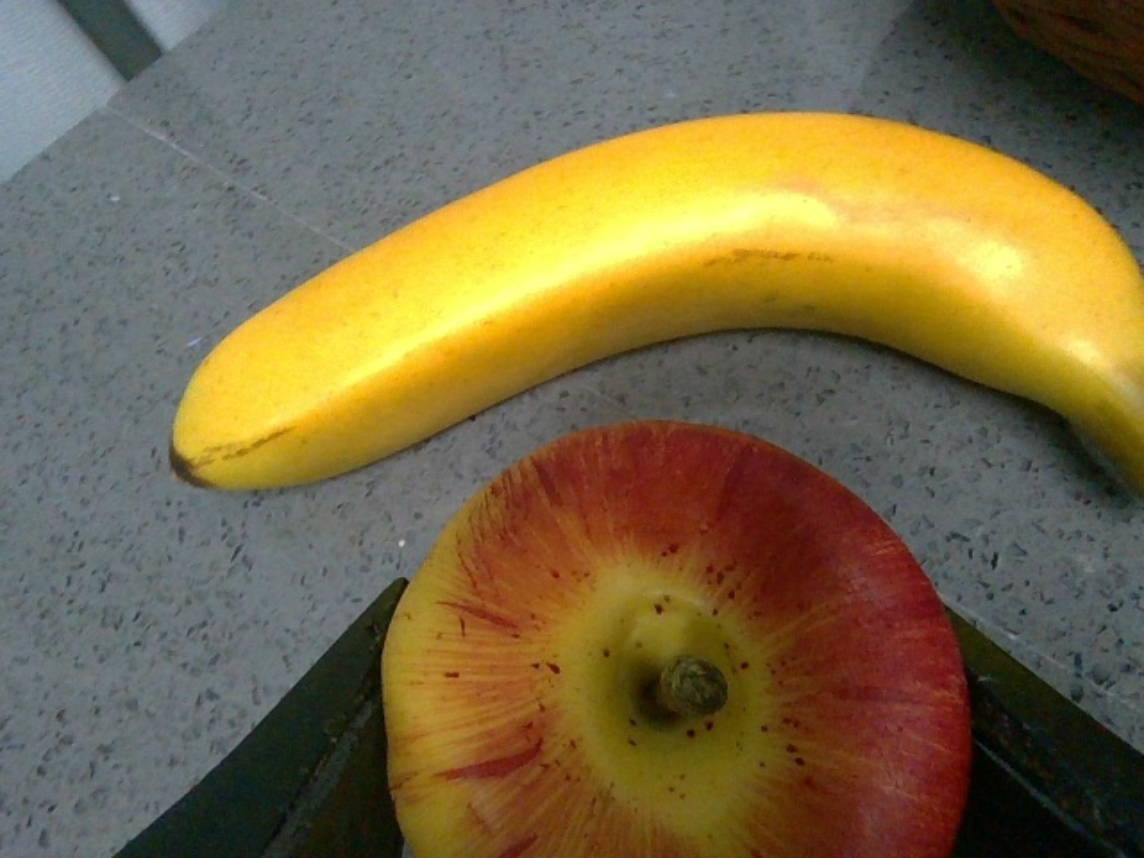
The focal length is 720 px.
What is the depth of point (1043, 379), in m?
0.121
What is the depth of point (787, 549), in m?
0.070
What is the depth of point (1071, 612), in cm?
12.1
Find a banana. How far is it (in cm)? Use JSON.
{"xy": [912, 240], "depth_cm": 12.3}
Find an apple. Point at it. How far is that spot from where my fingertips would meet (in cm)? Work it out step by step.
Where the fingertips would meet: at (644, 568), depth ~ 10.2 cm
Apple: at (665, 647), depth ~ 7.0 cm
Ahead = object depth - fingertip depth = 7.0 - 10.2 = -3.2 cm
Right of the fingertips ~ -0.1 cm
Down from the fingertips ~ 0.2 cm
Straight-line distance = sqrt(ahead**2 + right**2 + down**2) = sqrt((-3.2)**2 + (-0.1)**2 + 0.2**2) = 3.2 cm
